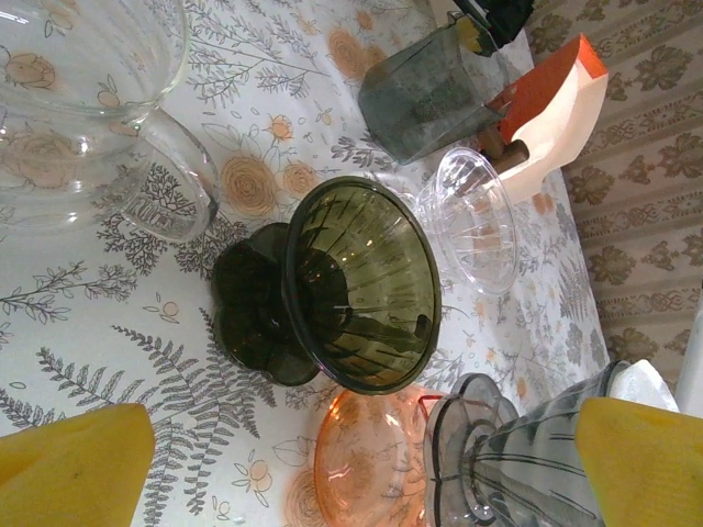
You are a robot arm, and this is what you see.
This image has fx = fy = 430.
Prompt: Which sits closer to the camera, the surface at [577, 127] or the surface at [188, 154], in this frame?
Response: the surface at [188, 154]

Prompt: For this image, determine the depth of the surface at [168, 401]. (Unit: centimetres)
Response: 20.8 cm

Prompt: How far does the surface at [577, 127] sit from the surface at [388, 441] in centimetres?
Response: 36.9 cm

